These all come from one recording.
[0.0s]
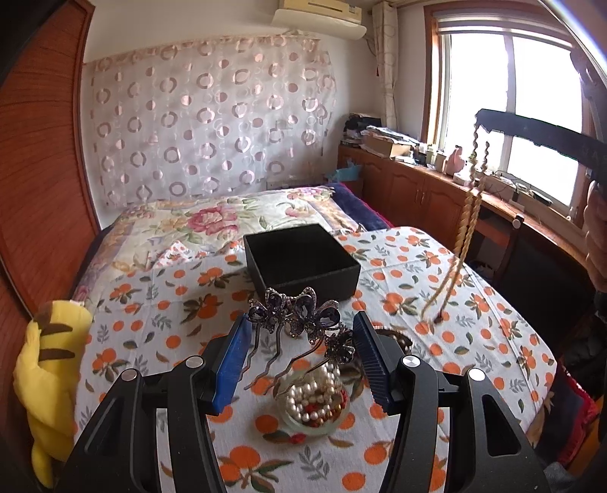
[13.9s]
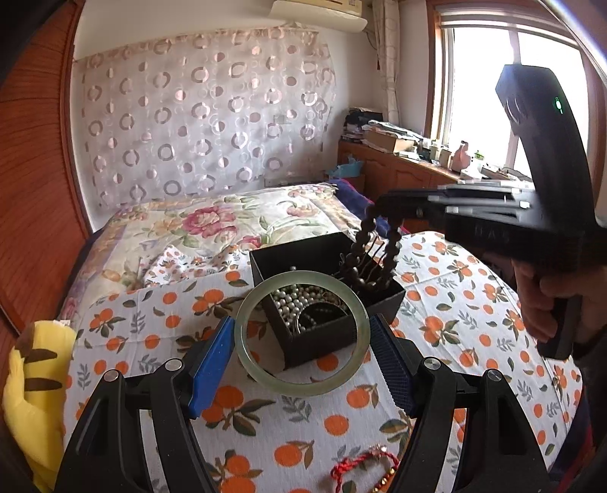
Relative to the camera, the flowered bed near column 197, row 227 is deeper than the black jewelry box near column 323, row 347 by 777 mm.
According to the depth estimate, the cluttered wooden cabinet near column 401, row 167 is 1502 mm from the camera.
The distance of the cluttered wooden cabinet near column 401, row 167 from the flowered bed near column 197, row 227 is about 1408 mm.
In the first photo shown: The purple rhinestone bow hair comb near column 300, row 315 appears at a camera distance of 116 mm.
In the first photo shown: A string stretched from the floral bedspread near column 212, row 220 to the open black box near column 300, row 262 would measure 875 mm.
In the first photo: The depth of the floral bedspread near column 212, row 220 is 1112 mm.
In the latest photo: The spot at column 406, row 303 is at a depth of 282 mm.
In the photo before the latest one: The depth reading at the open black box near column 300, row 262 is 389 mm.
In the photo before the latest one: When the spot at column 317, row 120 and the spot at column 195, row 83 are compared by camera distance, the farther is the spot at column 317, row 120.
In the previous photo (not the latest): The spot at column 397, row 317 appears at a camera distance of 295 mm.
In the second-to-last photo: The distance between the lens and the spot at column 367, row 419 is 182 mm.
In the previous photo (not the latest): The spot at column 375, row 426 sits 175 mm from the camera.
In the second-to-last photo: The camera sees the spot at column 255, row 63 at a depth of 1453 mm.
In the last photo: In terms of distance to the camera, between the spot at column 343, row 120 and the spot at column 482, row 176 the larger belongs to the spot at column 343, row 120.
